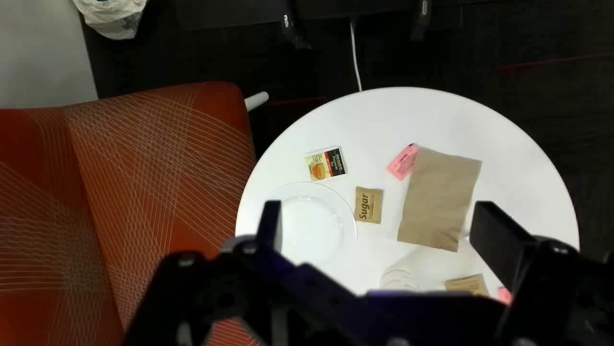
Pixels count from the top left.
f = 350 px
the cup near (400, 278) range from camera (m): 0.65
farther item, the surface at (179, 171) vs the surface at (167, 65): surface at (167, 65)
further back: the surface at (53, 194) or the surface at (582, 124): surface at (582, 124)
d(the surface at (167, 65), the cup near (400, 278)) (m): 1.20
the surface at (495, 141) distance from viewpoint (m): 0.58
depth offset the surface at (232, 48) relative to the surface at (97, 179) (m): 0.31
